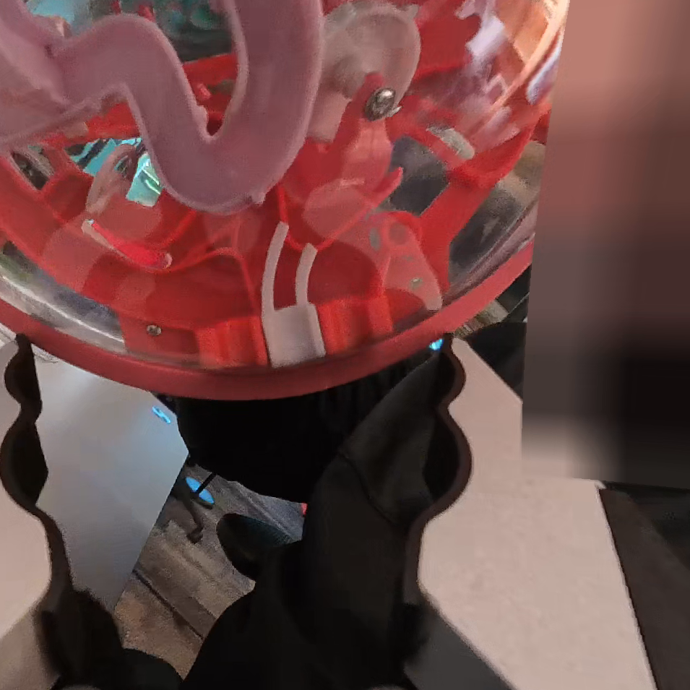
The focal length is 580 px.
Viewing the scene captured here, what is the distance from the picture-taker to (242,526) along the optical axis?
0.43 meters

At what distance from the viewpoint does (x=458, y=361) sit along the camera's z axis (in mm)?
122

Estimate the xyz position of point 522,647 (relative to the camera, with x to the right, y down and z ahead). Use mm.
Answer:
(19, 34, 67)

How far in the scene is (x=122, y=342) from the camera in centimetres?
10.0

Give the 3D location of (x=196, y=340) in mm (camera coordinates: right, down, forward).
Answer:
(-27, 0, 100)

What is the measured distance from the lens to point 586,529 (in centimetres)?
8.5

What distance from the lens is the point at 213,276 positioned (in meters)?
0.09

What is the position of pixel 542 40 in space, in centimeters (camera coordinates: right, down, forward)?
(2.6, -4.3, 9.4)

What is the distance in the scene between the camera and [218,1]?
74 mm

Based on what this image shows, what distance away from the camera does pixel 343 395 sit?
0.41 m

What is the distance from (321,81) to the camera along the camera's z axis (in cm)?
8.1

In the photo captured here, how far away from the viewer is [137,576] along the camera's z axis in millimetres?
1828
